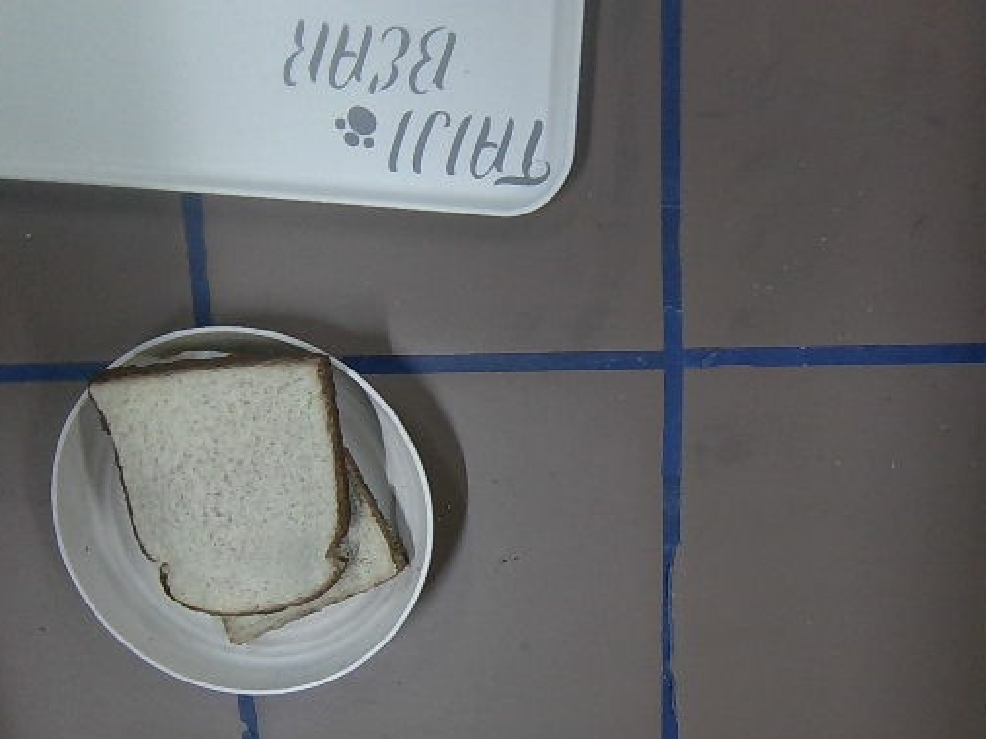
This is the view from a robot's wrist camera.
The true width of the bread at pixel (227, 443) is 10.6 centimetres.
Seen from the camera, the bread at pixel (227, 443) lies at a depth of 44.7 centimetres.
